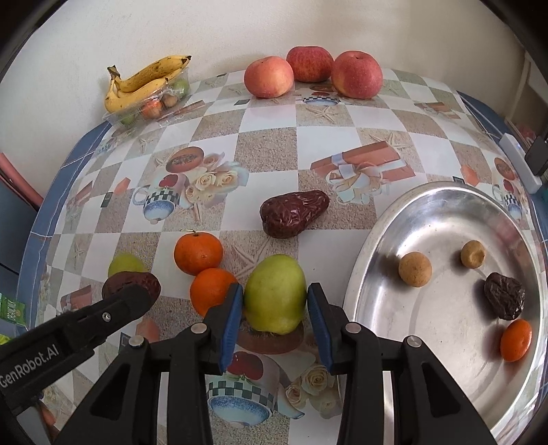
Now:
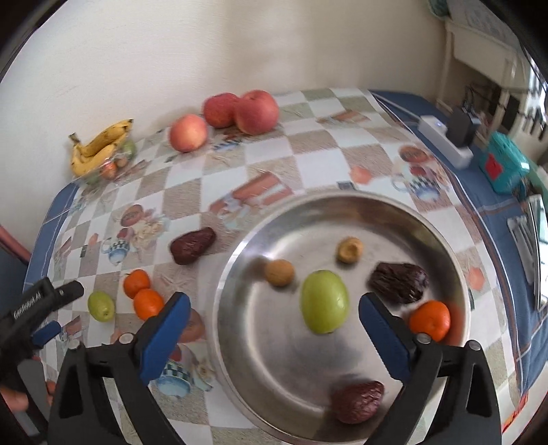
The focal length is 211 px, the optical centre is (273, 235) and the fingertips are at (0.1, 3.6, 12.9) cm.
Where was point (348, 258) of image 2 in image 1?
[473, 264]
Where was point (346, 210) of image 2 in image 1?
[471, 210]
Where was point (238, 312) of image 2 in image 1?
[365, 309]
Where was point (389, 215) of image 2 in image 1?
[502, 227]
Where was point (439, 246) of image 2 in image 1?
[532, 268]
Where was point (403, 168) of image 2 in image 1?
[499, 180]
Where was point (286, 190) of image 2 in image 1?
[407, 170]
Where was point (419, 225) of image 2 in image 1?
[521, 243]
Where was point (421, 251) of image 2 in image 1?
[516, 269]
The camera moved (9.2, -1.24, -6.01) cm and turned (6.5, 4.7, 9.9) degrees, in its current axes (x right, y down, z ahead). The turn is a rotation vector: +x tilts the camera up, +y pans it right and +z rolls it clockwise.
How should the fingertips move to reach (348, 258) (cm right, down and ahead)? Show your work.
Same point in image 1: (473, 264)
Lens distortion: too large to triangulate
Estimated depth: about 18.5 cm
Right of the camera: about 7.0 cm
Down from the camera: about 2.2 cm
Offset = (right, down, depth) - fingertips = (7.0, 2.2, 18.5) - (0.1, 3.6, 12.9) = (6.9, -1.4, 5.6) cm
Between the fingers? no
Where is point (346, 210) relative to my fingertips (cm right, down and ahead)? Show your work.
Same point in image 1: (471, 210)
Lens distortion: too large to triangulate
Estimated depth: about 20.6 cm
Right of the camera: about 7.5 cm
Down from the camera: about -2.6 cm
Offset = (right, down, depth) - fingertips = (7.5, -2.6, 20.6) - (0.1, 3.6, 12.9) = (7.4, -6.2, 7.7) cm
Between the fingers? no
